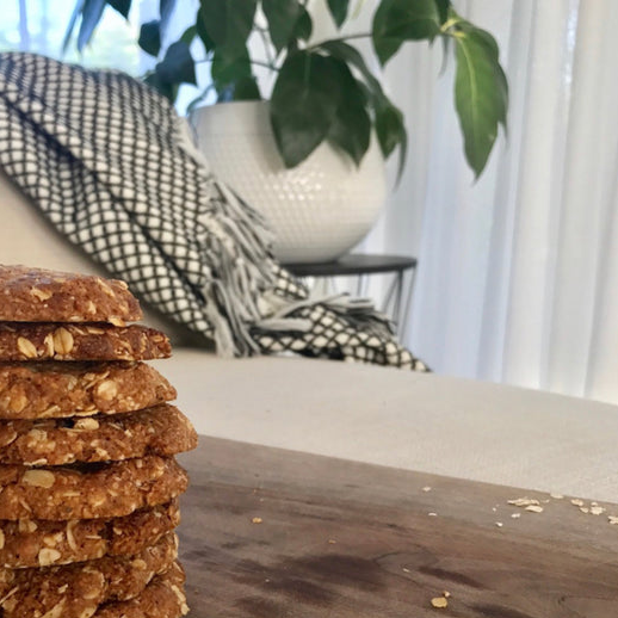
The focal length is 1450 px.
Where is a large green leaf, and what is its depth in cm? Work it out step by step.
Position in the image: (479, 97)
Opposite edges: (475, 34), (479, 175)
Span in the image = sqrt((479 - 475)^2 + (175 - 34)^2) = 141 px
Actual span ≈ 22.7 cm
Depth = focal length * actual span / span in the image = 1450 * 22.7 / 141 = 233.4 cm
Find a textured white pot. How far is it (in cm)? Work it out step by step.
Position in the image: (298, 192)
Opposite edges: (191, 113), (368, 230)
Span in the image = sqrt((368 - 191)^2 + (230 - 113)^2) = 212 px
Actual span ≈ 34.4 cm
Depth = focal length * actual span / span in the image = 1450 * 34.4 / 212 = 235.3 cm
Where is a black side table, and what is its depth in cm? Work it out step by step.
Position in the image: (366, 270)
Opposite edges: (284, 264), (411, 289)
Span in the image = sqrt((411 - 284)^2 + (289 - 264)^2) = 129 px
Actual span ≈ 22.1 cm
Depth = focal length * actual span / span in the image = 1450 * 22.1 / 129 = 248.4 cm
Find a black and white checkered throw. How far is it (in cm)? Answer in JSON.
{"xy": [135, 195], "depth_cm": 206.4}
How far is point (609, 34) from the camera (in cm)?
244.3
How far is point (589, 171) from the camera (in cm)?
252.5
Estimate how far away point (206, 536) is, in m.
1.360
